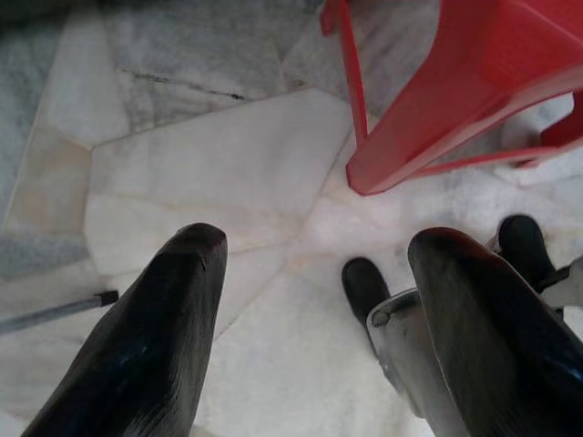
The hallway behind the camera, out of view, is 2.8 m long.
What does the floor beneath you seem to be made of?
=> It seems to be made of irregular pieces of marble or similar stone.
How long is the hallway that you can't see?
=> 2.8 m long
Calculate the distance from the spot at (x=267, y=59) to the pale marble floor at (x=182, y=174).
=> ~25.4 centimetres
Along the viewing direction, how far away is the spot at (x=199, y=152)?
=> I'd say 65.8 centimetres.
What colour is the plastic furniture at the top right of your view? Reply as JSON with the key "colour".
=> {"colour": "red"}
i need the depth for the pale marble floor at (x=182, y=174)
=> Close to 66.0 centimetres.
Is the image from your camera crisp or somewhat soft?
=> The image is somewhat soft, with slightly blurred detail.
Order the spot at (x=378, y=36) and the spot at (x=528, y=76) by distance to the camera: which is closest?
=> The nearer one is the spot at (x=528, y=76).
